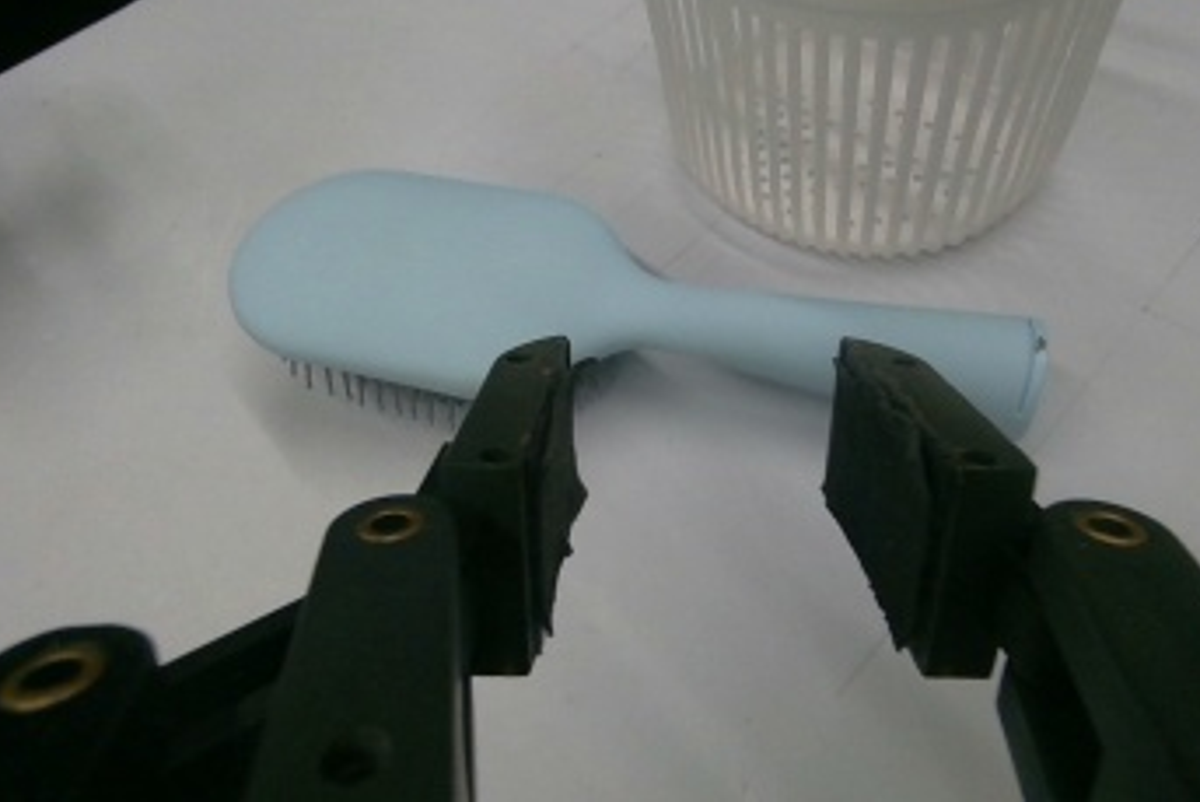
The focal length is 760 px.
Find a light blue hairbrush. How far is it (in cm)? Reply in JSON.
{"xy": [404, 271], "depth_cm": 20.7}
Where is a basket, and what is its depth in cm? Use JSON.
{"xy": [876, 82], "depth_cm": 17.1}
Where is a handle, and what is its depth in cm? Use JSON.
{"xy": [771, 334], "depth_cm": 18.9}
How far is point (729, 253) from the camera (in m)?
0.243
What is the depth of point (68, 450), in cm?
24.9
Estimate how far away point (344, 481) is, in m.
0.222
